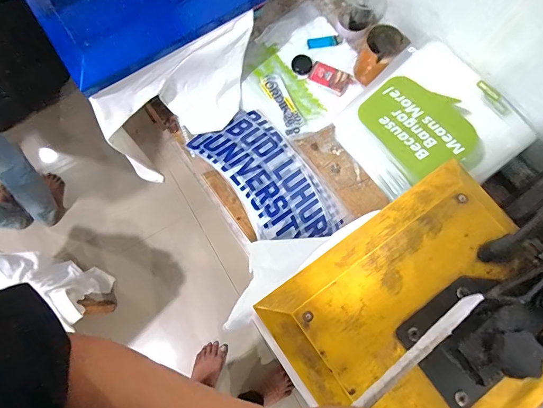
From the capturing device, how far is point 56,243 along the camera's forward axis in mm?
1373

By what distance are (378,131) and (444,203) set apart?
0.709ft

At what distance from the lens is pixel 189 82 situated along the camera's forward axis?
0.700 metres

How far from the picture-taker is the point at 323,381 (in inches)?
17.23

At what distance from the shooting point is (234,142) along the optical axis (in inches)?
28.48

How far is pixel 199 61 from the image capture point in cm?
67.1

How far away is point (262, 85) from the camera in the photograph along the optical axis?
76.1cm

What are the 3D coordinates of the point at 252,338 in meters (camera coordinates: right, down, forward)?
(-0.074, 0.511, 1.305)

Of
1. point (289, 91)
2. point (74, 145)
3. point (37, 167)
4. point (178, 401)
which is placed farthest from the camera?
point (74, 145)

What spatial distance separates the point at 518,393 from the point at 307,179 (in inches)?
18.12

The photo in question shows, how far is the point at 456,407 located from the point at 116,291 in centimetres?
128.1

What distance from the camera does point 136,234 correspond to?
55.85 inches

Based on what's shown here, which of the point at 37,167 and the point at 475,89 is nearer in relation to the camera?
the point at 475,89

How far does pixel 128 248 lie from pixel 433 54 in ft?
4.135

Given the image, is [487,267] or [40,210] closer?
[487,267]

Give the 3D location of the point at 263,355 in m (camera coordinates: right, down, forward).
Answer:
(-0.029, 0.564, 1.281)

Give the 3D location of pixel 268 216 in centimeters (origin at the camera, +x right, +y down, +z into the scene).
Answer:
(-0.7, 2.6, 68.1)

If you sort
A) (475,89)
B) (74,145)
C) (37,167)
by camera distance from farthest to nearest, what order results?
(74,145), (37,167), (475,89)

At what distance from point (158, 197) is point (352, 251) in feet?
3.598

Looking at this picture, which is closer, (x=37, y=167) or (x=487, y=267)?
(x=487, y=267)

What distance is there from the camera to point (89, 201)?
143.5cm

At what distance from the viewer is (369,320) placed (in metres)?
0.450

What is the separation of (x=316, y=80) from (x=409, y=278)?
488mm
